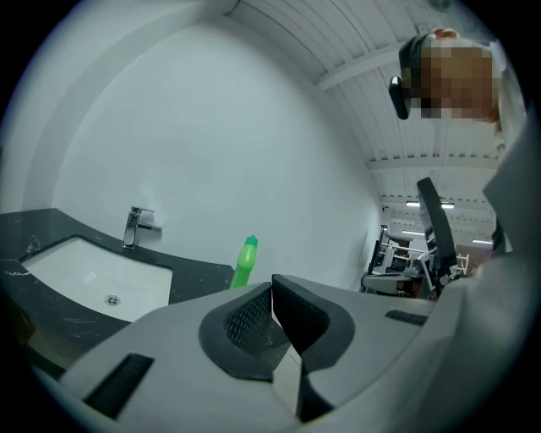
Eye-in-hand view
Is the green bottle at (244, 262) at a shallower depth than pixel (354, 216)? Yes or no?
yes

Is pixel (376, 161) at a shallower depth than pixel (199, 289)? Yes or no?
no

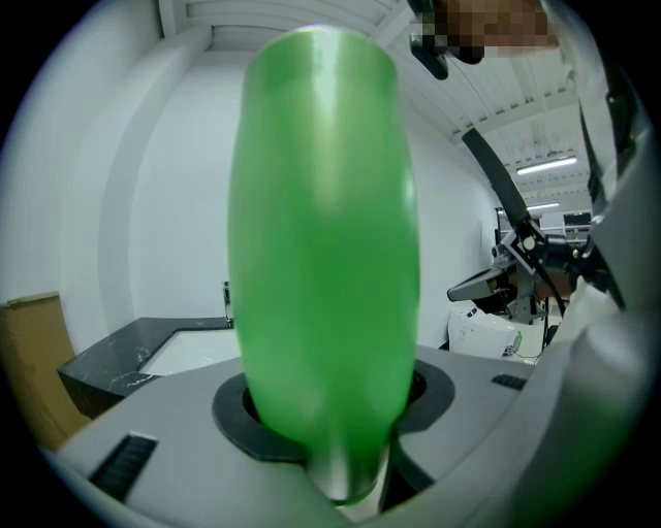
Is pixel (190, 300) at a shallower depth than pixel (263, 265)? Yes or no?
no

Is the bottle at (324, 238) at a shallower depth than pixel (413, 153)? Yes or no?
yes

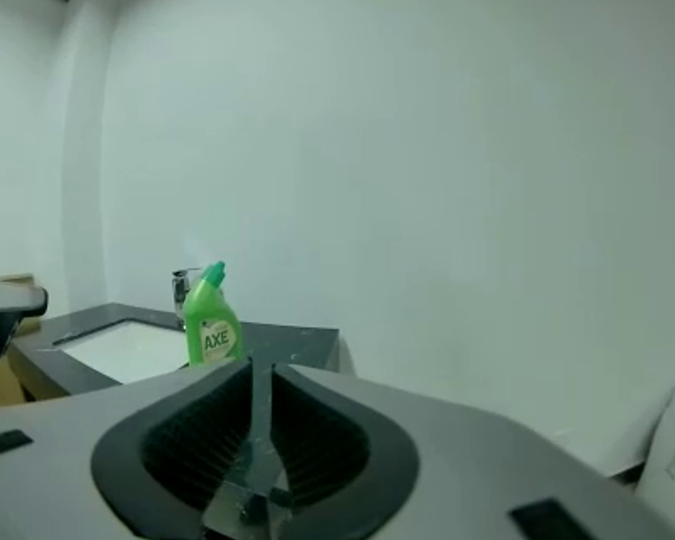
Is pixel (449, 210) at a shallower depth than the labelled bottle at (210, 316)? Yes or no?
no

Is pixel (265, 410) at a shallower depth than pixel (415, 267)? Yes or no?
yes

